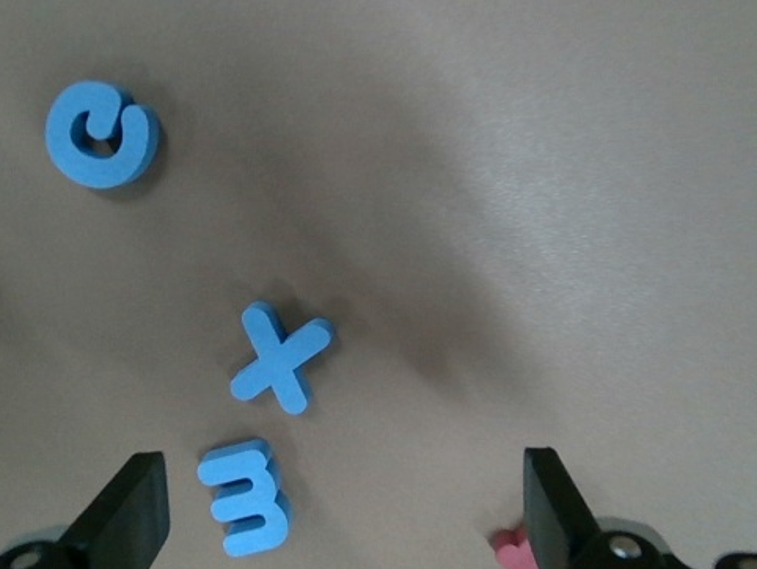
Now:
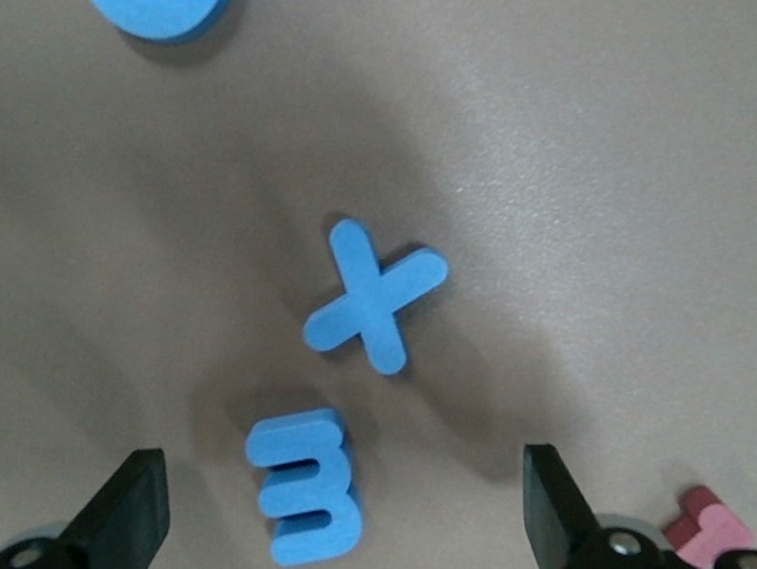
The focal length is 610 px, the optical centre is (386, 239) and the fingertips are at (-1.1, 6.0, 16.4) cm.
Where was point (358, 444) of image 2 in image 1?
[283, 464]
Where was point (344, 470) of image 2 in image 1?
[271, 485]
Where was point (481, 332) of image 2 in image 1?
[373, 374]
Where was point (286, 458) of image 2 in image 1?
[227, 478]
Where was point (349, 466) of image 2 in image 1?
[274, 481]
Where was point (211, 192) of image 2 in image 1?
[157, 290]
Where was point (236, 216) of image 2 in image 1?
[177, 305]
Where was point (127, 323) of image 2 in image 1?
[105, 387]
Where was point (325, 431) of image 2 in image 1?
[254, 457]
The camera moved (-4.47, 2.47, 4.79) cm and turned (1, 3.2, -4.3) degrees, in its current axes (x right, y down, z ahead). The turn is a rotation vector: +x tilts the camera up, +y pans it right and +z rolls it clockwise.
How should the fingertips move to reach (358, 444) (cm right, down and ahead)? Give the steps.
Match in image 1: (283, 464)
Lens distortion: small
Corrected for the turn = (283, 464) rotated by (-1, -3.2, 4.3) degrees = (229, 469)
Parallax in x = 229 - 358 = -129 px
Pixels from centre = 229 - 386 = -157 px
Depth = (focal length · move right - pixels from centre · move ahead) / parallax = (610 · (-4.47) - (-157) · 4.79) / (-129) = (-2726.7 - (-752.03)) / (-129) = -1974.67 / (-129) = 15.3 cm
Right of the camera = (x - centre x) · depth / focal length = (358 - 386) · 15.3 / 610 = -0.7 cm
Down from the camera = (y - centre y) · depth / focal length = (444 - 239) · 15.3 / 610 = 5.1 cm
Offset = (right, down, depth) - fingertips = (-0.7, 5.1, 15.3) - (-1.1, 6.0, 16.4) = (0.4, -0.9, -1.1) cm
Is that point where the fingertips would close? yes
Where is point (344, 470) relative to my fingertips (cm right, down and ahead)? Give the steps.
Match in image 1: (271, 485)
Lens distortion: small
Corrected for the turn = (271, 485) rotated by (-1, -3.2, 4.3) degrees = (215, 490)
Parallax in x = 215 - 344 = -129 px
Pixels from centre = 215 - 386 = -171 px
Depth = (focal length · move right - pixels from centre · move ahead) / parallax = (610 · (-4.47) - (-171) · 4.79) / (-129) = (-2726.7 - (-819.09)) / (-129) = -1907.61 / (-129) = 14.8 cm
Right of the camera = (x - centre x) · depth / focal length = (344 - 386) · 14.8 / 610 = -1.0 cm
Down from the camera = (y - centre y) · depth / focal length = (470 - 239) · 14.8 / 610 = 5.6 cm
Offset = (right, down, depth) - fingertips = (-1.0, 5.6, 14.8) - (-1.1, 6.0, 16.4) = (0.1, -0.4, -1.6) cm
Is that point where the fingertips would close? yes
